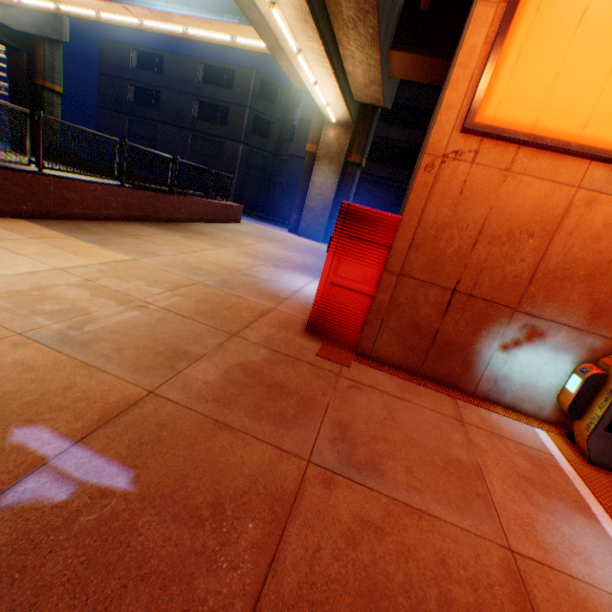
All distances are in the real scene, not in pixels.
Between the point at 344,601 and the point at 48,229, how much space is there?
8.04 m

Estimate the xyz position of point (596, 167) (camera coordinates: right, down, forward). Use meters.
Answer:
(3.15, -1.50, 3.32)

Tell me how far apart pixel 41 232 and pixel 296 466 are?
691 cm

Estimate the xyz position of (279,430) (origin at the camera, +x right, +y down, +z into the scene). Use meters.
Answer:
(-0.23, 1.08, 2.66)

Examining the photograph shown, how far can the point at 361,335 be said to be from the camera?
14.6 ft

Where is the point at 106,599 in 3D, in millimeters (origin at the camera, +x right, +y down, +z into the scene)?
(-899, 1322, 1380)

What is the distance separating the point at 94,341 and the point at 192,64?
114 ft

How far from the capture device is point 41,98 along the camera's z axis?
816 inches

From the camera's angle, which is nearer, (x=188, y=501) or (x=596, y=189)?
(x=188, y=501)

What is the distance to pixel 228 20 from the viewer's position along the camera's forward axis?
478 inches

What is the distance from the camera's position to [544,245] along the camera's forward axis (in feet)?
11.9

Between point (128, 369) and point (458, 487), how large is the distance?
123 inches

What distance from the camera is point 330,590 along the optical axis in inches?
64.5

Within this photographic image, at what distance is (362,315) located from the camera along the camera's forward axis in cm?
456

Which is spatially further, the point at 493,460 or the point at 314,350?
the point at 314,350

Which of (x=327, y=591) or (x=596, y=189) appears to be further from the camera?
(x=596, y=189)

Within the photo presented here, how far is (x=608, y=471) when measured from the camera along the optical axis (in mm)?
3373

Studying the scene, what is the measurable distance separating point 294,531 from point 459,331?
10.6ft

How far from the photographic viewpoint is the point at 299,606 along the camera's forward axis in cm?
154

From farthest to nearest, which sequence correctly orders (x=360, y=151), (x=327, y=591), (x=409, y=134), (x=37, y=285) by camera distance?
1. (x=409, y=134)
2. (x=360, y=151)
3. (x=37, y=285)
4. (x=327, y=591)

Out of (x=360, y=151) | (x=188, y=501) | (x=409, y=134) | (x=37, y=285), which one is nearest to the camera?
(x=188, y=501)

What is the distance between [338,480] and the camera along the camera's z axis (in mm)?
2322

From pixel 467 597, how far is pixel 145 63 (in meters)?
41.6
